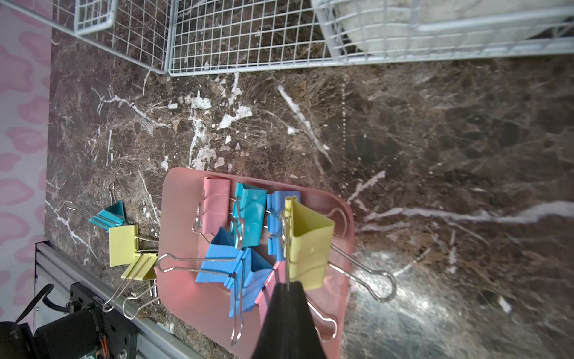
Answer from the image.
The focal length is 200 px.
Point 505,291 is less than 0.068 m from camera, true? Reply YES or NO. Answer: NO
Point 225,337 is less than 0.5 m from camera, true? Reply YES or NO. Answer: YES
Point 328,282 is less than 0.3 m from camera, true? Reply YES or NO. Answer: YES
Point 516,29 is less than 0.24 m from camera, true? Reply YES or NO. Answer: YES
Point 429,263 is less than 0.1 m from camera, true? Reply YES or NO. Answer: NO
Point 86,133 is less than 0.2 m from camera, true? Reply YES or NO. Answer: NO
